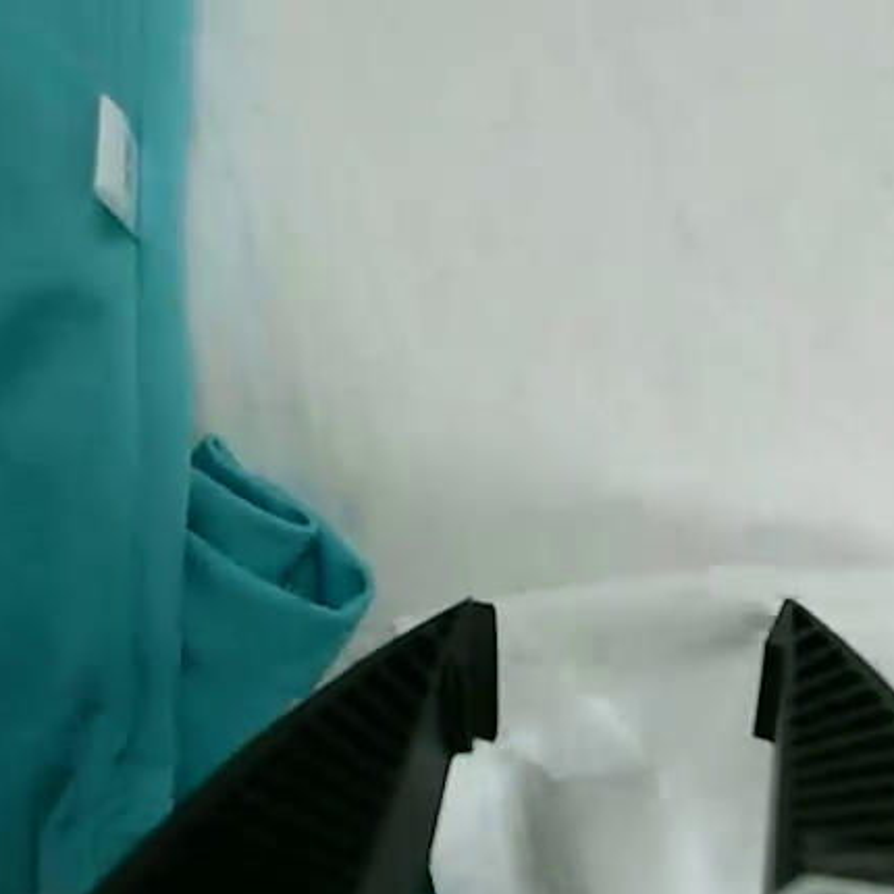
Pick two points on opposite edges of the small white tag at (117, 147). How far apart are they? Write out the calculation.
True size ≈ 1.6 cm
Edges: (114, 216), (119, 106)
Size in pixels = √((119 - 114)² + (216 - 106)²) = 110 px
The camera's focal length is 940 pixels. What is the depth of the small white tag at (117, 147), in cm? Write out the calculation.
Depth = focal length × true size / size in pixels = 940 × 1.6 / 110 = 13.7 cm
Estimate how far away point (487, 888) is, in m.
0.164
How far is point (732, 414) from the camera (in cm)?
14.3
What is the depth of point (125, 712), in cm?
14.6
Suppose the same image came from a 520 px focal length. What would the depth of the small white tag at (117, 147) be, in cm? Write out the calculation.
Depth = focal length × true size / size in pixels = 520 × 1.6 / 110 = 7.6 cm
